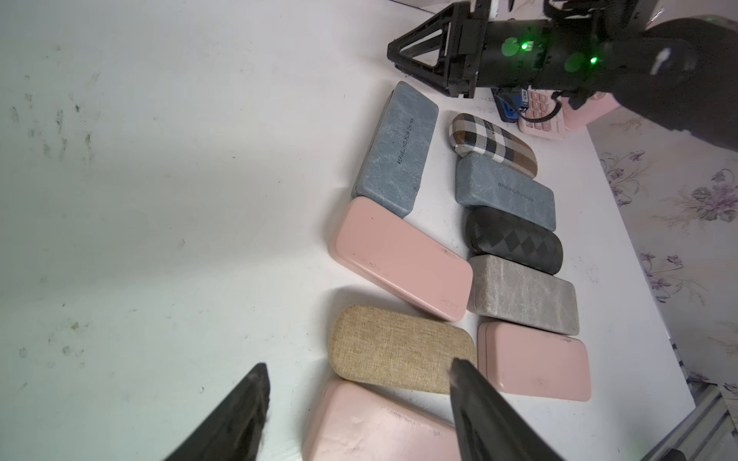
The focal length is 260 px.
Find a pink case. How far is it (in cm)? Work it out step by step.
Location: (378, 245)
Opposite edges: (340, 223), (468, 297)
Size in the image = √((468 - 340)² + (297 - 223)²) = 148 px
True size ≈ 16.3 cm
Depth = focal length · true size / size in the image = 260 · 16.3 / 148 = 28.6 cm
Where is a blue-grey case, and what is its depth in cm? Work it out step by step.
Location: (390, 173)
Opposite edges: (373, 138), (426, 158)
Size in the image = √((426 - 373)² + (158 - 138)²) = 57 px
True size ≈ 6.8 cm
Depth = focal length · true size / size in the image = 260 · 6.8 / 57 = 31.0 cm
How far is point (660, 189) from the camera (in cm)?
54.6
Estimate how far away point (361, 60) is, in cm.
35.8
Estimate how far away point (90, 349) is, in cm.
18.6
